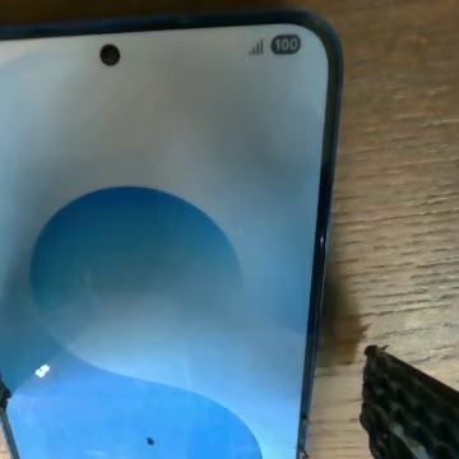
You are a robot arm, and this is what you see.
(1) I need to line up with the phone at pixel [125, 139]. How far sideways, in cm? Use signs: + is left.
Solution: 1.0
